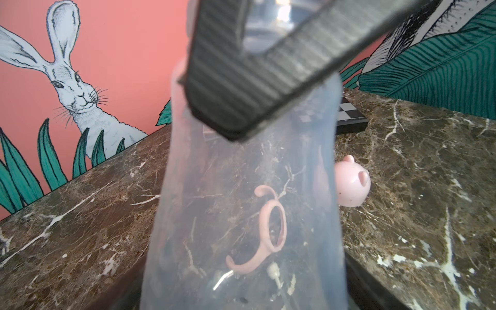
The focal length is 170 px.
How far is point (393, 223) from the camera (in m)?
0.260
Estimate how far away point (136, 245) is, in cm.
27.2
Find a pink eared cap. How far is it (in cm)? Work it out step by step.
Position in the image: (351, 185)
Edge pixels: (350, 155), (355, 206)
Size in the image = sqrt((355 - 350)^2 + (206 - 155)^2) = 51 px
True size ≈ 7.8 cm
Depth = focal length * true size / size in the image = 170 * 7.8 / 51 = 26.0 cm
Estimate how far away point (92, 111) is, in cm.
40.1
